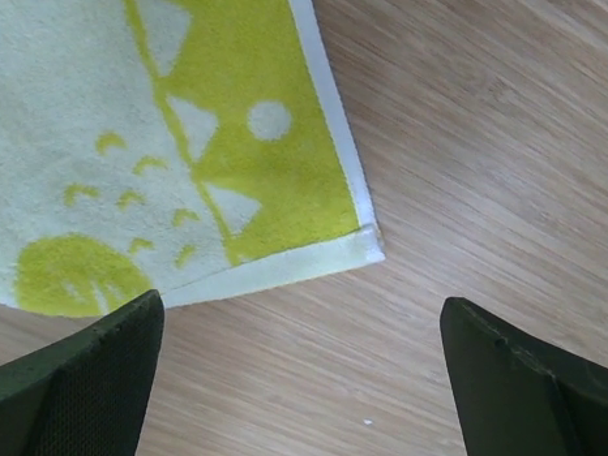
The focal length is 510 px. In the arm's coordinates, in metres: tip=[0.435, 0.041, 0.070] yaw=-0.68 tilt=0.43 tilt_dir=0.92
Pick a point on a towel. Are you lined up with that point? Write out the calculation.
Towel: at (124, 127)
Where the gripper would land: (309, 231)
Gap right in the image ≈ -0.064 m
Gap up in the image ≈ 0.039 m
Image right, in the arm's axes = (cos(yaw), sin(yaw)) = (cos(-0.68), sin(-0.68)) = (0.778, -0.629)
Image up, in the arm's axes = (-sin(yaw), cos(yaw)) = (0.629, 0.778)
Move = gap right × image right + gap up × image up = -0.064 × (0.778, -0.629) + 0.039 × (0.629, 0.778) = (-0.025, 0.071) m
New position = tip + move = (0.435, 0.041) + (-0.025, 0.071) = (0.410, 0.112) m
Distance to move = √((-0.025)² + 0.071²) = 0.075 m
Lined up (within 0.02 m)? 0.075 ≥ 0.02, so no
